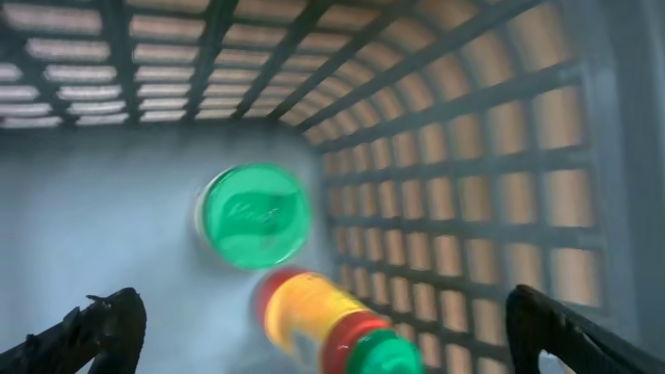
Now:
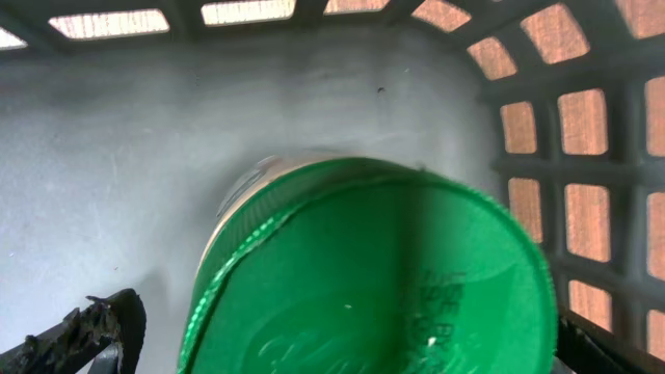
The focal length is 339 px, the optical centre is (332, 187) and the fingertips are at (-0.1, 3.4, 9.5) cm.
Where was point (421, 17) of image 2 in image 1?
[286, 120]
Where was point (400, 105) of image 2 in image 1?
[279, 155]
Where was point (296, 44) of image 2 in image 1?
[232, 129]
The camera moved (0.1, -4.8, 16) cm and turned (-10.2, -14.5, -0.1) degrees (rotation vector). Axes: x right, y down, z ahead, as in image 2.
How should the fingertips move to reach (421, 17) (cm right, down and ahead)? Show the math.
Match in image 1: (286, 120)
Lens distortion: too large to triangulate
Estimated depth ≈ 12.5 cm
Right of the camera = (x - centre x) × depth / focal length = (421 - 332) × 12.5 / 339 = 3.3 cm
Down from the camera = (y - centre y) × depth / focal length = (17 - 187) × 12.5 / 339 = -6.3 cm
From the fingertips = (right, down, depth) - fingertips = (3.3, -6.3, 12.5) - (-0.1, 3.4, 9.5) = (3.4, -9.7, 3.0) cm
Is that point where the fingertips would close? no
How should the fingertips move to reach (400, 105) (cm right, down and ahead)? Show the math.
Match in image 1: (279, 155)
Lens distortion: small
With the camera's turn undone = (279, 155) rotated by (10.2, 14.5, 0.1) degrees = (365, 93)
Disparity in x = 365 - 400 = -35 px
Pixels from centre = 365 - 332 = 33 px
Depth = (focal length × move right - pixels from centre × move ahead) / disparity = (339 × 0.1 - 33 × 16) / (-35) = (33.9 - 528) / (-35) = -494.1 / (-35) = 14.1 cm
Right of the camera = (x - centre x) × depth / focal length = (400 - 332) × 14.1 / 339 = 2.8 cm
Down from the camera = (y - centre y) × depth / focal length = (105 - 187) × 14.1 / 339 = -3.4 cm
From the fingertips = (right, down, depth) - fingertips = (2.8, -3.4, 14.1) - (-0.1, 3.4, 9.5) = (2.9, -6.8, 4.6) cm
Is that point where the fingertips would close? no
